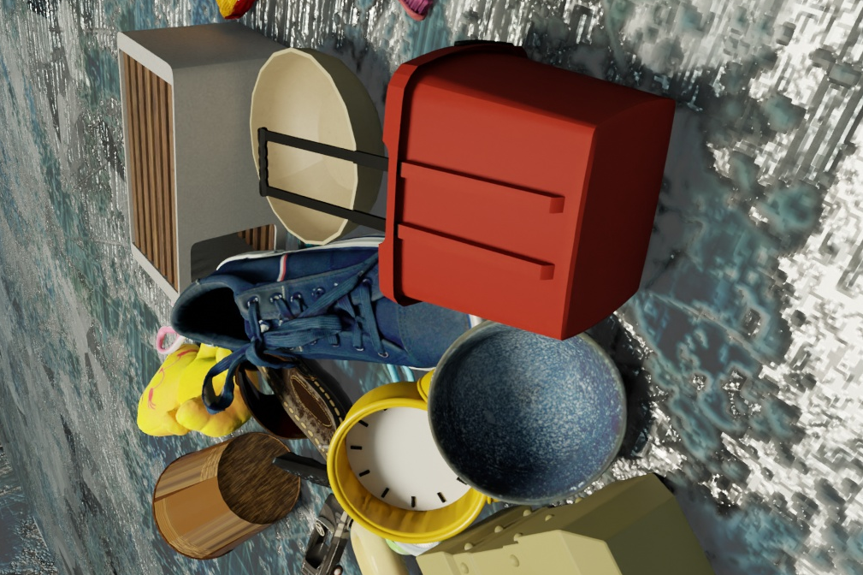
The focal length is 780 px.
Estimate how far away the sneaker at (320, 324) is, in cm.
61.4
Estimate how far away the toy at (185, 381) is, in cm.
94.9
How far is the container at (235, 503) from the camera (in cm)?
91.0
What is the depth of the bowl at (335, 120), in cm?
62.2
